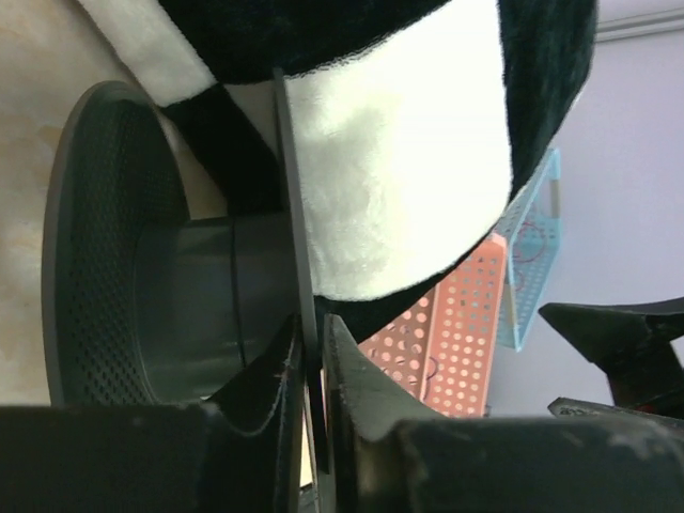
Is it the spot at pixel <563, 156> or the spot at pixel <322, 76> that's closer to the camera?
the spot at pixel <322, 76>

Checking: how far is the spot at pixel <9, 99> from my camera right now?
20.3 centimeters

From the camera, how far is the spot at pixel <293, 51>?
18.2 centimeters

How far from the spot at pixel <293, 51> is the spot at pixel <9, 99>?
13.7 centimeters

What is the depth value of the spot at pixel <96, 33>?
23.4 centimeters

